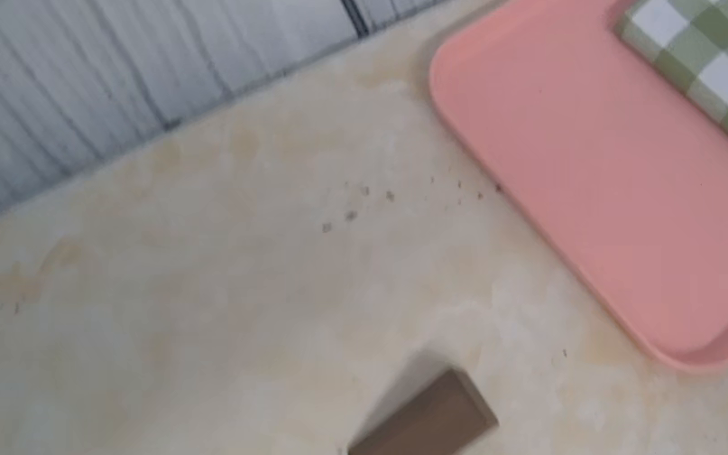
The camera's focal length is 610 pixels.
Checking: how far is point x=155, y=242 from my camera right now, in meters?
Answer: 0.311 m from the camera.
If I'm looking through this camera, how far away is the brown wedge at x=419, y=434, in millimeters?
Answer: Approximately 248 mm.
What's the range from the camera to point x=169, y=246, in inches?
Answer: It's roughly 12.2 in from the lens.
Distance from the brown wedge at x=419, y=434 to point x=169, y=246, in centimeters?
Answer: They're about 14.3 cm apart.
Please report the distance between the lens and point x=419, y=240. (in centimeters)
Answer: 30.2 cm.
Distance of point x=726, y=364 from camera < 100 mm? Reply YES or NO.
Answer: NO
